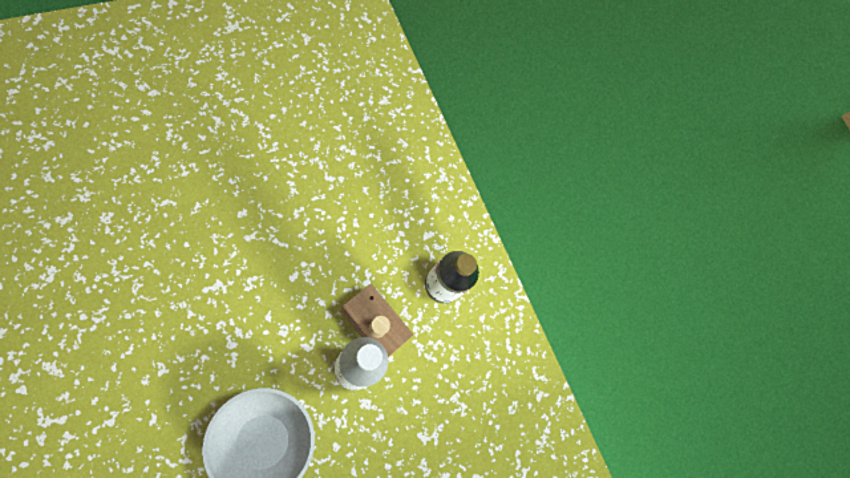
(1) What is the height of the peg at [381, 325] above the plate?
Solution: around 3.8 cm
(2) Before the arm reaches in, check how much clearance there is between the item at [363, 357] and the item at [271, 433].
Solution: around 6.1 cm
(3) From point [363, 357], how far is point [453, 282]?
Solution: around 20.6 cm
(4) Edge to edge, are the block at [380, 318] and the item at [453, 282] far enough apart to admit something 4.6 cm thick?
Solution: yep
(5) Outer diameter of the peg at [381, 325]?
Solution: around 2.7 cm
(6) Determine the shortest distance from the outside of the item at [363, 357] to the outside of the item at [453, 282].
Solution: around 13.7 cm
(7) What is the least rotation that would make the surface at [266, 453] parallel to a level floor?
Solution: around 0 deg
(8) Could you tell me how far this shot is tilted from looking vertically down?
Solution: around 22 deg
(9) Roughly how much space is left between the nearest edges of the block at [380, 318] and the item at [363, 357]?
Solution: around 0.7 cm
